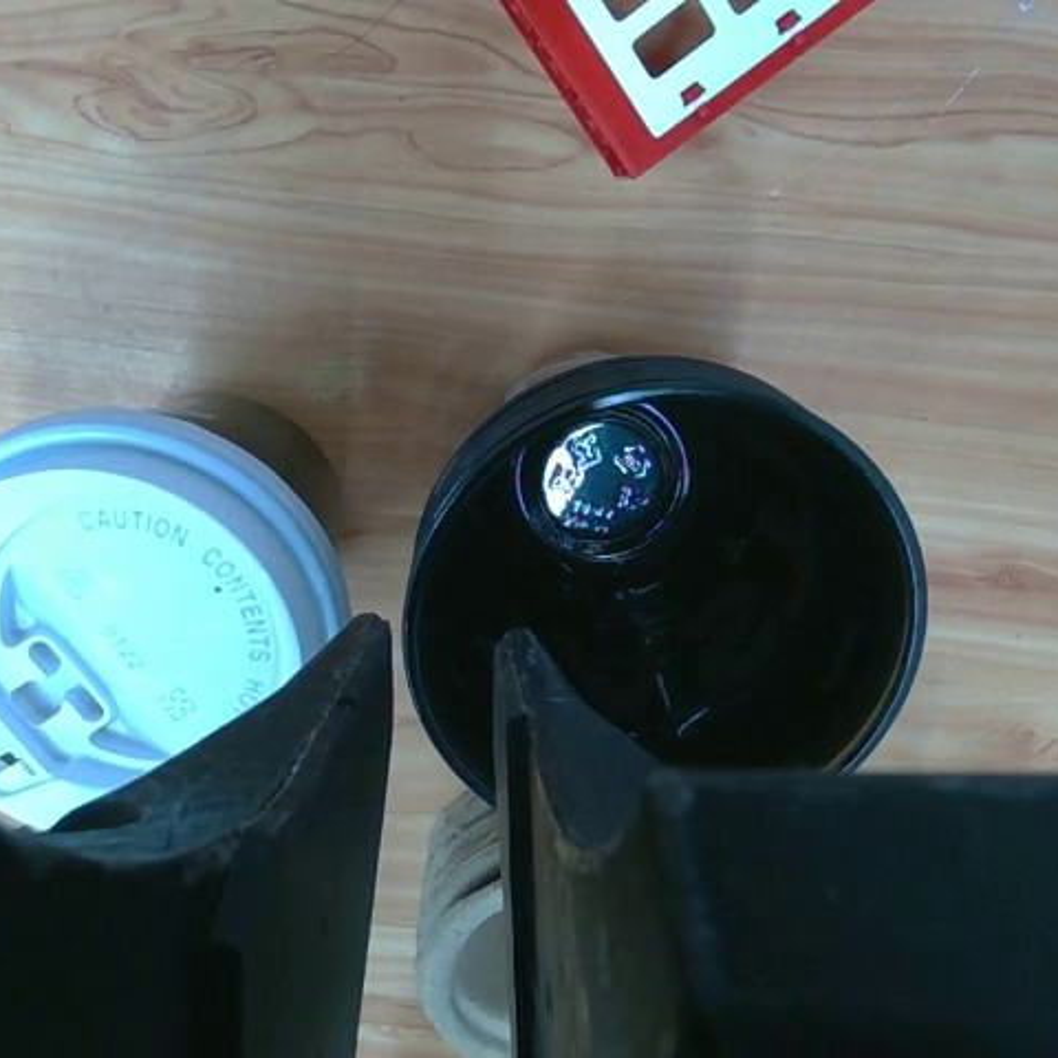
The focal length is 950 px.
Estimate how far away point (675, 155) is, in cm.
24.5
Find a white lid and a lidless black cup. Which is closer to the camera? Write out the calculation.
White lid: at (120, 596), depth ≈ 17.7 cm
Lidless black cup: at (664, 523), depth ≈ 23.7 cm
Comparison: 17.7 < 23.7
Answer: white lid
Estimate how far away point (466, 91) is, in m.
0.240
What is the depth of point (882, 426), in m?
0.269
